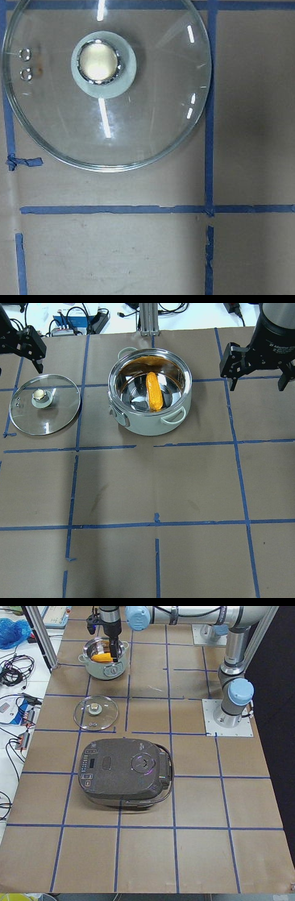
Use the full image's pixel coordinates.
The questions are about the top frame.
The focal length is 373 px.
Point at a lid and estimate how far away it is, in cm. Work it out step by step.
Position in the image: (151, 111)
Opposite edges: (2, 80), (209, 80)
Apparent size = 209 - 2 = 207 px
Physical size ≈ 23.9 cm
Depth = focal length * physical size / apparent size = 373 * 23.9 / 207 = 43.1 cm
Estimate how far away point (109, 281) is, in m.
0.481
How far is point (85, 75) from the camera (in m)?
0.379
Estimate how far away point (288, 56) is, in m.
0.434
